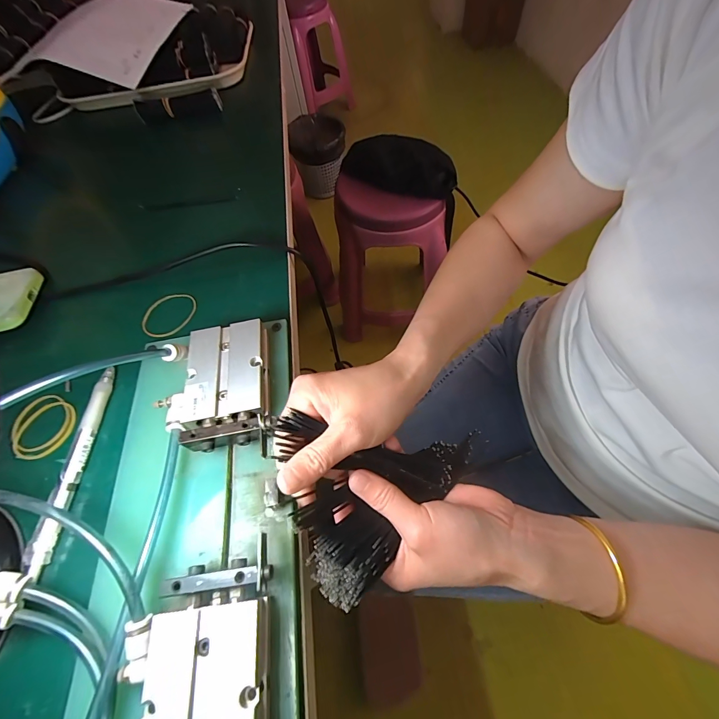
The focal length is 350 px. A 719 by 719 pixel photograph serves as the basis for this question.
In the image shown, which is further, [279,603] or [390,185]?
[390,185]

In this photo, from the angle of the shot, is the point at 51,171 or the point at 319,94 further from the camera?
the point at 319,94

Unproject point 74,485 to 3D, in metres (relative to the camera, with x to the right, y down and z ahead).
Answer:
(-0.196, 0.086, 0.246)

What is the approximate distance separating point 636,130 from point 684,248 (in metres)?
0.072

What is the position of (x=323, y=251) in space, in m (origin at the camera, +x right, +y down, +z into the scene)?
(-0.117, -0.358, 1.137)

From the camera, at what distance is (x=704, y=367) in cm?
17.9

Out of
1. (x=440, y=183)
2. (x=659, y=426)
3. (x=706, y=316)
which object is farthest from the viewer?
(x=440, y=183)

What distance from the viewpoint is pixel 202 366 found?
0.838ft

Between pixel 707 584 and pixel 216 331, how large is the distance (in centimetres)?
35.5

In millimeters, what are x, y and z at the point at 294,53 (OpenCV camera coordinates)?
(-298, -1416, 1559)

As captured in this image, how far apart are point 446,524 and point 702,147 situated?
22.7 centimetres

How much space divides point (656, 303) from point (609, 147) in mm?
99

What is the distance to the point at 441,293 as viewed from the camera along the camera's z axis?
0.286 meters

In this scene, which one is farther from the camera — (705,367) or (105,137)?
(105,137)

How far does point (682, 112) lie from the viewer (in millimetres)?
160

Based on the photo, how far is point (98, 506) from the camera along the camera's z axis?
24.3cm

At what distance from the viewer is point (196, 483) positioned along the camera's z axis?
0.236m

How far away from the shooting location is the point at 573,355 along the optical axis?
33.8 centimetres

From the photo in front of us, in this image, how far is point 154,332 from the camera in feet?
1.024

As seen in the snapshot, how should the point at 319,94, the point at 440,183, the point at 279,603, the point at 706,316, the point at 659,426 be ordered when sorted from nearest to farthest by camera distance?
the point at 706,316 → the point at 279,603 → the point at 659,426 → the point at 440,183 → the point at 319,94

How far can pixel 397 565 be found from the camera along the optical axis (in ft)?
0.705

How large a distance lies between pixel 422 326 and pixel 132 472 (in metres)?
0.230

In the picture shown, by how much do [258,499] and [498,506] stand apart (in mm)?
152
